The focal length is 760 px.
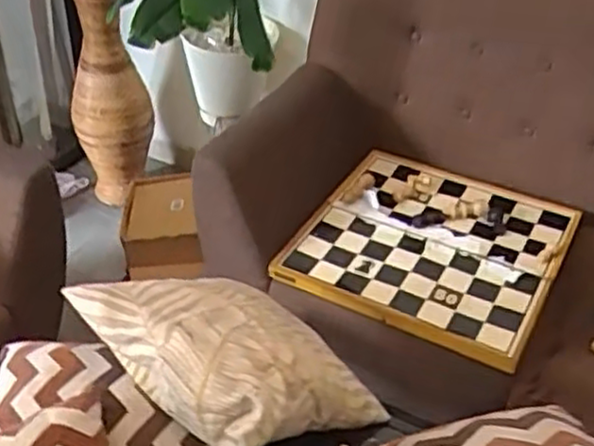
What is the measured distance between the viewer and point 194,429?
0.916 metres

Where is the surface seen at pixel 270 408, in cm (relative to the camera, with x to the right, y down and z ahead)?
(-3.1, 21.7, 88.3)

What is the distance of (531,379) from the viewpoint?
140.1cm

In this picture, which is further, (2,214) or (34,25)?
(34,25)

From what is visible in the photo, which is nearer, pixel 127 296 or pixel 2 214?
pixel 127 296

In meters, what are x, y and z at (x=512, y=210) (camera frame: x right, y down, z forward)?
(0.459, -0.027, 1.625)

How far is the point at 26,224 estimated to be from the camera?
1422 millimetres

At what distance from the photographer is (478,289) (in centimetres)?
144.9

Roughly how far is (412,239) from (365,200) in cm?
16.0

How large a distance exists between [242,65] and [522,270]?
90.5 centimetres

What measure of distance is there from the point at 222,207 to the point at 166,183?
22.93 inches

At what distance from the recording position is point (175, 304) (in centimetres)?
101.7

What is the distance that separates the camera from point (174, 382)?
0.927 metres

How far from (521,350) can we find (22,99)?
6.908ft

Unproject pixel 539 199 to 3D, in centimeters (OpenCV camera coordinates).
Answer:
(51.5, -4.9, 162.0)

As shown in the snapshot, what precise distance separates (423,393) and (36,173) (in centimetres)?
86.4

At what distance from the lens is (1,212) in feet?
4.687

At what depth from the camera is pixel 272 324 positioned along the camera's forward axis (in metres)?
1.046

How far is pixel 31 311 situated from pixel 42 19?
4.958ft

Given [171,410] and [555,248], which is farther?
[555,248]

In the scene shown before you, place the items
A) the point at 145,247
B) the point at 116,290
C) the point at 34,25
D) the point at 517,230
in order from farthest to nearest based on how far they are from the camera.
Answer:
1. the point at 34,25
2. the point at 145,247
3. the point at 517,230
4. the point at 116,290

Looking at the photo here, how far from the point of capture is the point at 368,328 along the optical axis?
1.449m

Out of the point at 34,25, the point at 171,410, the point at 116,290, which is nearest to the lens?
the point at 171,410
